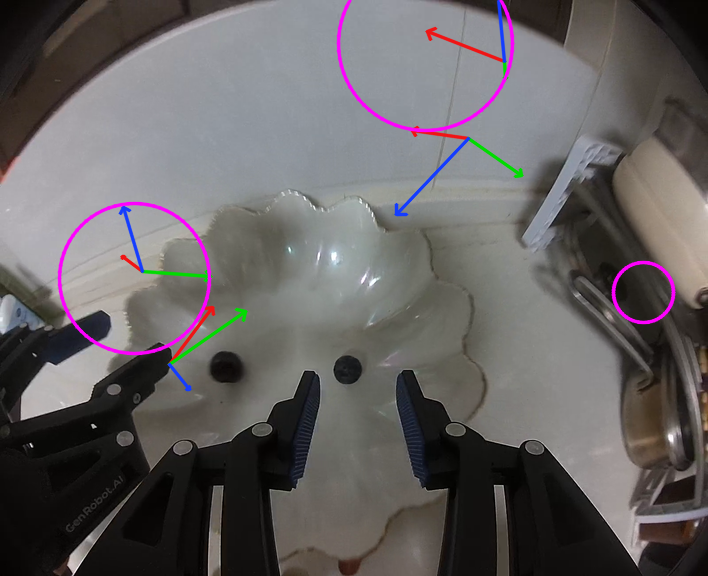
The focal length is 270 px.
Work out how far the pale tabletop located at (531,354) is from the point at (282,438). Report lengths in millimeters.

254 millimetres

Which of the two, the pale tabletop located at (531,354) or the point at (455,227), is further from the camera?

the point at (455,227)

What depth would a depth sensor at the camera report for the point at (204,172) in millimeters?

197 millimetres

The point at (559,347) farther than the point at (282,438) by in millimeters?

160 millimetres

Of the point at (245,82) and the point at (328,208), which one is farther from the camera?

the point at (328,208)

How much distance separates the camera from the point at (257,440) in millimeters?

70 millimetres

